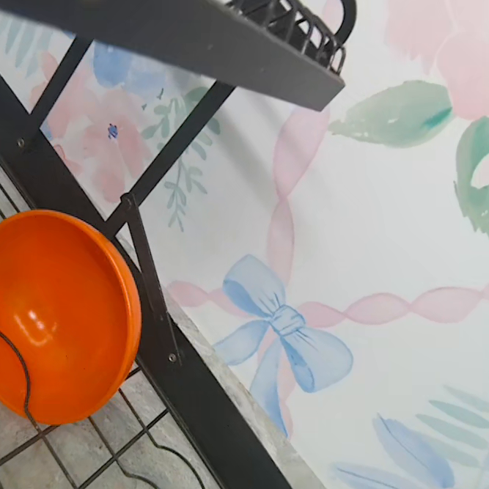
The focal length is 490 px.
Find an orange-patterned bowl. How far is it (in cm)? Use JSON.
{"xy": [50, 284], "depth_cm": 29.2}
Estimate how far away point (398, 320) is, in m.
0.43
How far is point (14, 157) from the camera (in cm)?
38.2
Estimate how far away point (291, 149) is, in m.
0.42
